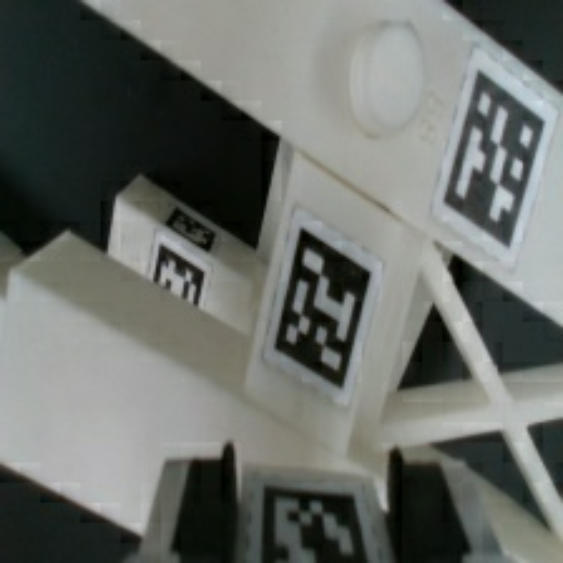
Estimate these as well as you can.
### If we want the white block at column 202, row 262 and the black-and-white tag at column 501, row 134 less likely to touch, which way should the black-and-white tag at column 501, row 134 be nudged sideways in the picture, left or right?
right

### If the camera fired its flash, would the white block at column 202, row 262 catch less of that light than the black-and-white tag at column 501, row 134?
yes

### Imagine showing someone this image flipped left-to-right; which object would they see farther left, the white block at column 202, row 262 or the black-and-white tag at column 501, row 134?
the black-and-white tag

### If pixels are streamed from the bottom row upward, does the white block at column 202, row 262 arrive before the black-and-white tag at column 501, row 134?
yes

